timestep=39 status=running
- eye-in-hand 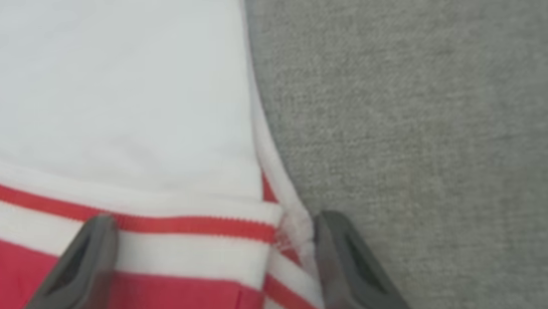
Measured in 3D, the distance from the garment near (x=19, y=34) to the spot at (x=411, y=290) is 0.109 m.
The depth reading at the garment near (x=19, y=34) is 0.119 m.
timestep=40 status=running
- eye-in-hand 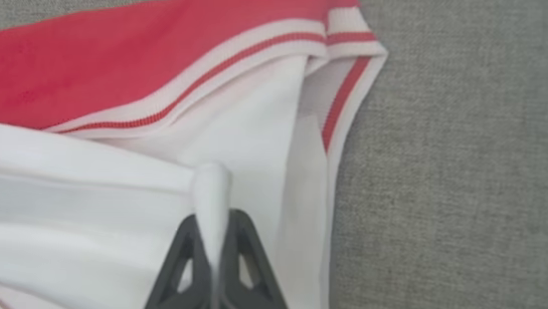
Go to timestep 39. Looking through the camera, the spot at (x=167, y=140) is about 0.103 m away.
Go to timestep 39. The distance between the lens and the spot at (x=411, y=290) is 0.088 m.
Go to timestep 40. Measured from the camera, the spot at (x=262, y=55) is 0.129 m away.
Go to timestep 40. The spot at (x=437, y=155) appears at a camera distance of 0.139 m.
